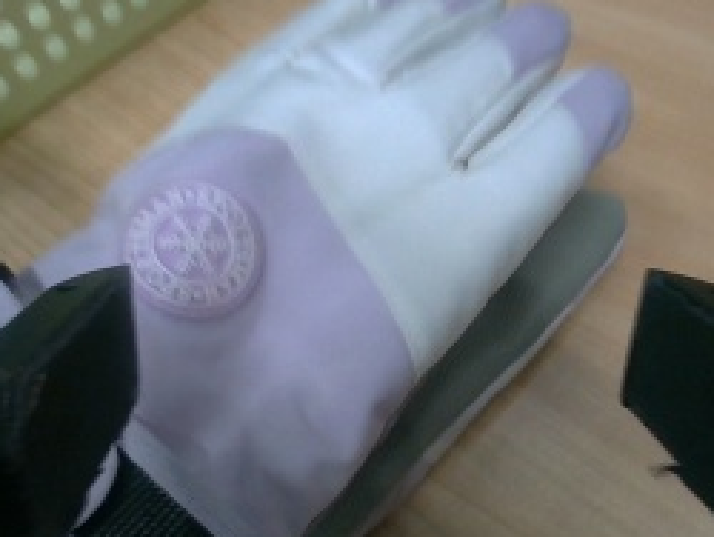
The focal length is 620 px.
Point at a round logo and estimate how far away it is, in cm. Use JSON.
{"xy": [192, 232], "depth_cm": 12.7}
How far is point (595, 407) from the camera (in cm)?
17.2
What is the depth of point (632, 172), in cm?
21.6
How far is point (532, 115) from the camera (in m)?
0.149
